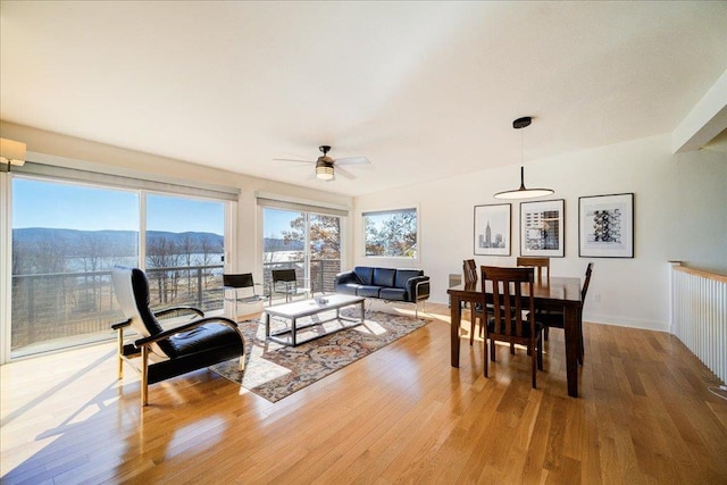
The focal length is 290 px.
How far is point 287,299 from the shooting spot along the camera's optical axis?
5.35 meters

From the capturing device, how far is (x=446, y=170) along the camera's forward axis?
535cm

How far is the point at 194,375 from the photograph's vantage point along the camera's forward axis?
110 inches

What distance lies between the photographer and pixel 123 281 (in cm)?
243

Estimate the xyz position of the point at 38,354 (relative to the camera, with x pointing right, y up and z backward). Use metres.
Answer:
(-3.56, -1.23, -3.17)

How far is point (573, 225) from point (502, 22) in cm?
386

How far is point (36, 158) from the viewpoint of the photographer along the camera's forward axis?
307 cm

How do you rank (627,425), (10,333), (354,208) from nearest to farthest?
(627,425), (10,333), (354,208)

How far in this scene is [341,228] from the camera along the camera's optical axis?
7129 mm

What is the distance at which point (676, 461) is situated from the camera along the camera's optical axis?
5.32 ft

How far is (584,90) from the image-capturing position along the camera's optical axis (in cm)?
272

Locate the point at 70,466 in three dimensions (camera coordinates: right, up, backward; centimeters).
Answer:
(-165, -126, -163)

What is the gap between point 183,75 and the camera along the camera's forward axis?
2.26m

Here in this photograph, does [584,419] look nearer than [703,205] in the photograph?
Yes

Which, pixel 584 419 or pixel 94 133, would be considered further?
pixel 94 133

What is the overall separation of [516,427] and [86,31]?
3.75m

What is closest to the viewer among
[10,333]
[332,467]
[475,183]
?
[332,467]

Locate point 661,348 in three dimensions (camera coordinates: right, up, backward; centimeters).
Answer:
(346, -123, -337)

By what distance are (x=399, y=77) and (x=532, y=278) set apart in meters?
2.00

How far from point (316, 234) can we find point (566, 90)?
16.2 feet

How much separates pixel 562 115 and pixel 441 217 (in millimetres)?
2928

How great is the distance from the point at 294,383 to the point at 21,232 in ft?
11.2

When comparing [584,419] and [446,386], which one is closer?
[584,419]
